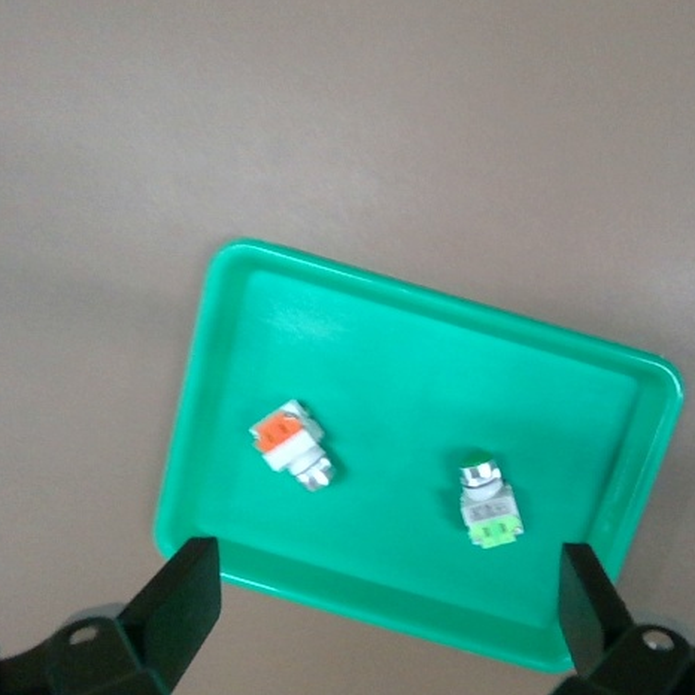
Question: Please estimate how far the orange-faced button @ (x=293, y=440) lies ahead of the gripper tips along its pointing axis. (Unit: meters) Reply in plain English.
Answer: The forward distance from the fingertips along the gripper's axis to the orange-faced button @ (x=293, y=440) is 0.24 meters.

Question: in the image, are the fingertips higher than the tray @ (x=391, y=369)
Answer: No.

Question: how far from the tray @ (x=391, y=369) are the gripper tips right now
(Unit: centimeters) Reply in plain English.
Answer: The Euclidean distance from the gripper fingertips to the tray @ (x=391, y=369) is 27 centimeters.

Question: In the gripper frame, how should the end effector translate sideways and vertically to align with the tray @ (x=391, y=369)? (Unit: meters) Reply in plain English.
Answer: The in-plane displacement from the gripper axis to the tray @ (x=391, y=369) amounts to 0.02 meters to the left and 0.03 meters up.

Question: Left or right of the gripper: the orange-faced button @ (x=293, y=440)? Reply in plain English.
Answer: Relative to my fingers, the orange-faced button @ (x=293, y=440) is on my left.

